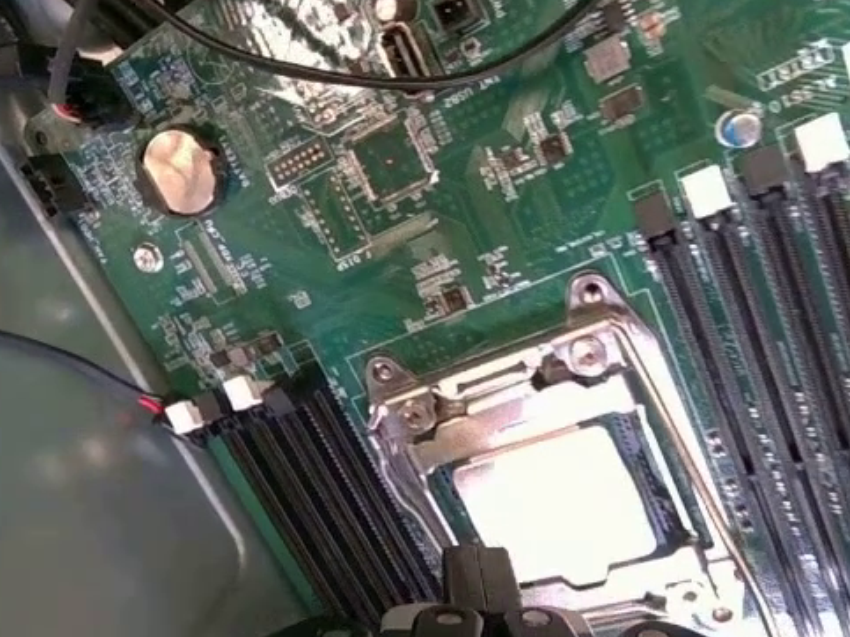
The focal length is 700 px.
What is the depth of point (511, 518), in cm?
18.0
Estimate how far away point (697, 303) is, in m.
0.151
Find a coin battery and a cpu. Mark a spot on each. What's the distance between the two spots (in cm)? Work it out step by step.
Coin battery: at (180, 168), depth: about 16.8 cm
Cpu: at (560, 504), depth: about 17.4 cm
Gap in the image plane: about 12.5 cm
Depth gap = 17.4 - 16.8 = 0.6 cm
Distance = sqrt(gap in the image plane^2 + depth gap^2) = sqrt(12.5^2 + 0.6^2) = 12.5 cm
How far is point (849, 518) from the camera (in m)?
0.161
